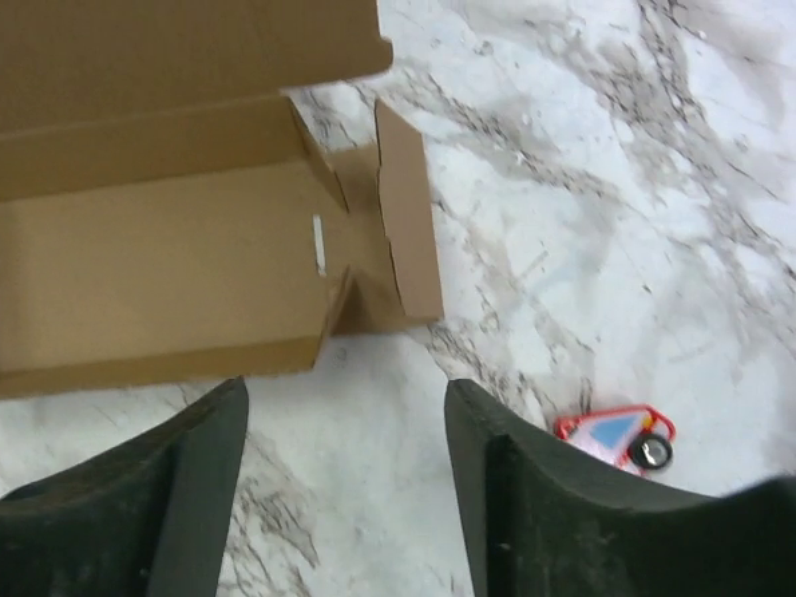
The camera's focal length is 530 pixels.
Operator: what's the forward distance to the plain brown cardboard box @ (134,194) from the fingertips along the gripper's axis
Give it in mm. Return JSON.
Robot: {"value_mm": 140}
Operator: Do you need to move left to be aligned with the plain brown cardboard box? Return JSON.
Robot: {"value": true}
